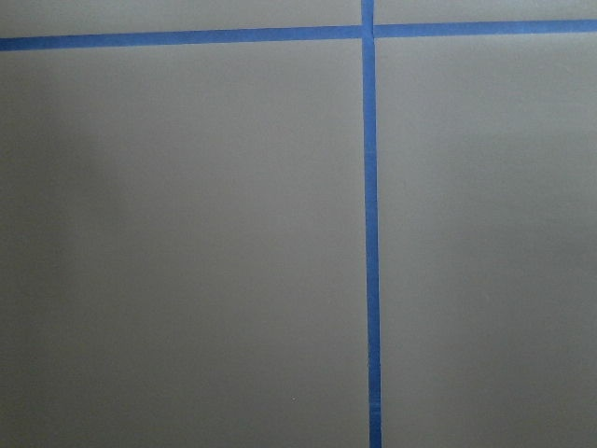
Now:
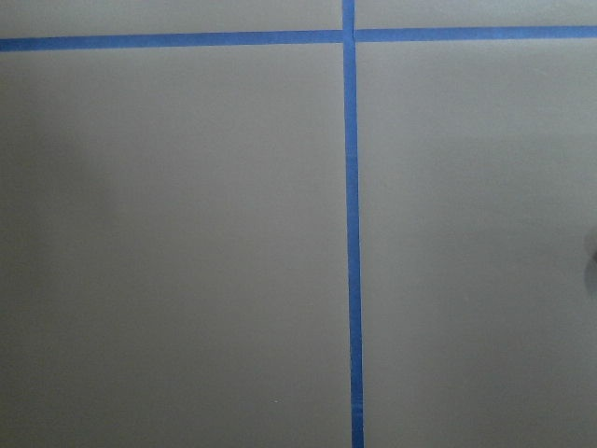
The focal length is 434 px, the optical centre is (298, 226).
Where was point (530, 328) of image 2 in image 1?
[551, 327]
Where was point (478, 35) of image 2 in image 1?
[499, 30]
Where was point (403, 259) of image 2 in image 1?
[422, 257]
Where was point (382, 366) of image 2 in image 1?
[401, 365]
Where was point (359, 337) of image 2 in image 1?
[377, 335]
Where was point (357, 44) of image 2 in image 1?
[376, 39]
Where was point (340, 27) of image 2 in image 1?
[359, 22]
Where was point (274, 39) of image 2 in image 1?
[293, 35]
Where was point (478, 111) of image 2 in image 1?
[500, 107]
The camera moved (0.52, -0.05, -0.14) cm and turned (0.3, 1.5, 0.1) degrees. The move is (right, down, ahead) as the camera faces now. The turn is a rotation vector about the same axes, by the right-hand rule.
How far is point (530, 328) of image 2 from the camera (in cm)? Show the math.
Match in image 1: (551, 327)
Lens distortion: small
With the camera's turn undone = (551, 327) rotated by (-0.3, -1.5, -0.1) degrees = (536, 327)
Parallax in x = 536 − 530 = 6 px, too small to triangulate
Depth ≈ 35.6 cm
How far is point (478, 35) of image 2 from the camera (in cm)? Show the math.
Match in image 1: (499, 30)
Lens distortion: small
With the camera's turn undone = (499, 30) rotated by (-0.3, -1.5, -0.1) degrees = (485, 35)
Parallax in x = 485 − 478 = 7 px, too small to triangulate
Depth ≈ 34.0 cm
